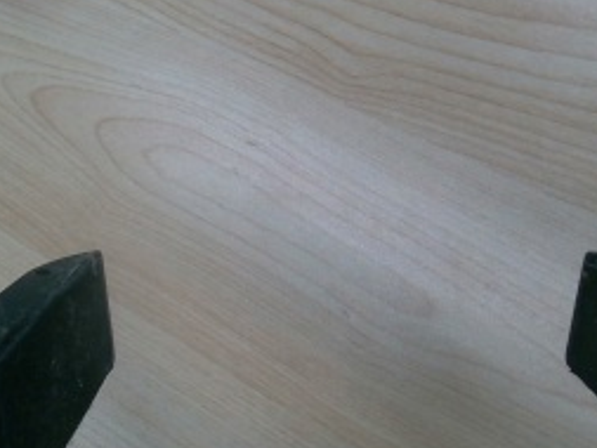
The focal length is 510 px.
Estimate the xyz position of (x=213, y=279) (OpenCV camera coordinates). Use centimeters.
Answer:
(-2.6, 1.7, 15.5)

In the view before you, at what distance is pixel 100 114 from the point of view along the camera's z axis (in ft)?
0.588

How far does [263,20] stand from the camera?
0.184m

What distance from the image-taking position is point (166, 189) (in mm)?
167

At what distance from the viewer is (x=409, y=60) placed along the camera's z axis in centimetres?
17.2

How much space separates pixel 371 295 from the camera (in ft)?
0.488

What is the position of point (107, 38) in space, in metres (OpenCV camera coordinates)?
(-0.070, -0.067, 0.189)

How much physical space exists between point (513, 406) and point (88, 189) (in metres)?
0.145

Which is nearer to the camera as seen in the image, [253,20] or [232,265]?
[232,265]

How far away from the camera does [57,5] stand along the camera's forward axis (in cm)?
19.7

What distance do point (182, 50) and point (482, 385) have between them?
147 mm

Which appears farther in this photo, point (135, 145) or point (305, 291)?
point (135, 145)

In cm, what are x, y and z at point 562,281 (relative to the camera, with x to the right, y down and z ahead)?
(7.5, 1.6, 14.4)

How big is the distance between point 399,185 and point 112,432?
112 millimetres

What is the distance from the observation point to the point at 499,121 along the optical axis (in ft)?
0.531

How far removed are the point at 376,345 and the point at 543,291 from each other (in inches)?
1.96

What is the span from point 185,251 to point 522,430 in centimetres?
10.9

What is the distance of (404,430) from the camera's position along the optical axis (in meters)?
0.136

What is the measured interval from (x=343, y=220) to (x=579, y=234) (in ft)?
0.224

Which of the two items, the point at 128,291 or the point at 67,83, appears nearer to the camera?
the point at 128,291

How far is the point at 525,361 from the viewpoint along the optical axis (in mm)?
138
